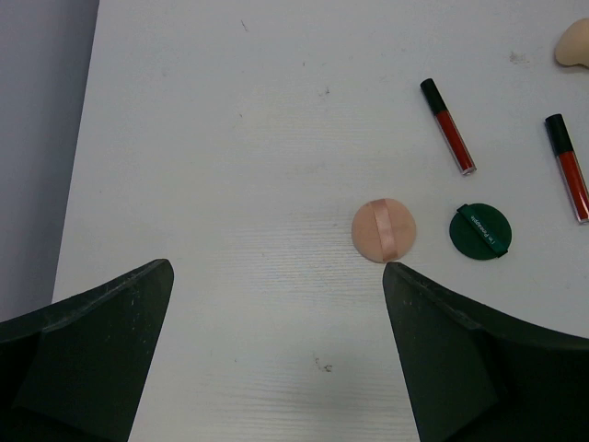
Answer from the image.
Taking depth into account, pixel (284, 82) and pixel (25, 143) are 11.5 inches apart.
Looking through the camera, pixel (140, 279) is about 4.7 inches away.
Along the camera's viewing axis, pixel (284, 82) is 15.2 inches out.
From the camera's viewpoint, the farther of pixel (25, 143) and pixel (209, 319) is pixel (25, 143).
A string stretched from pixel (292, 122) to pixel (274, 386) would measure 10.1 inches.
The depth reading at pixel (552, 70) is 13.7 inches.
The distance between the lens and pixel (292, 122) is 14.7 inches.
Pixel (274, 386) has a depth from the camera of 12.5 inches.
